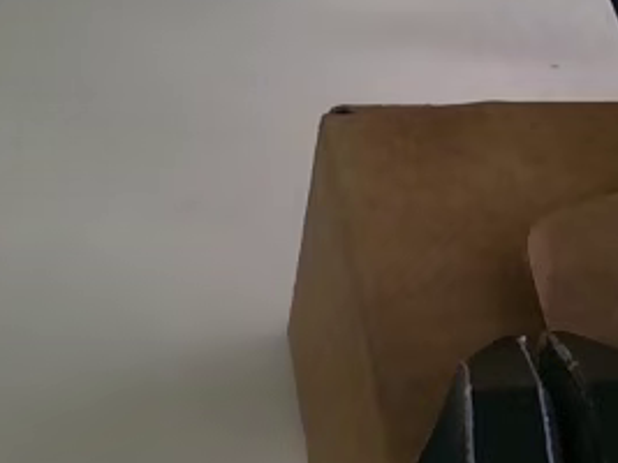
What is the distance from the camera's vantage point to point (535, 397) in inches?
3.30

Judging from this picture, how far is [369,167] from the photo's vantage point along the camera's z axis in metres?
0.120

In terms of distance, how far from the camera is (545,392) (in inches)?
3.38

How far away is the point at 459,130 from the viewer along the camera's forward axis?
12.3 centimetres

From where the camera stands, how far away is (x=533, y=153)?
120 millimetres

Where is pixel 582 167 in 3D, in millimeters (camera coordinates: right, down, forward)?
(36, -8, 119)

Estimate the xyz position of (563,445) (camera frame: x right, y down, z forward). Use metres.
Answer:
(0.023, 0.019, 0.079)

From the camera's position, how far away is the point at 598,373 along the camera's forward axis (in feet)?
0.286

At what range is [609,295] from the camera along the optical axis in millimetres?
104

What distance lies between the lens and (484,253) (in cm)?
11.2

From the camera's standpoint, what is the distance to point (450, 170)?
0.391 ft

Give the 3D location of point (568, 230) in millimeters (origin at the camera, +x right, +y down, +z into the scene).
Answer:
(32, 0, 109)
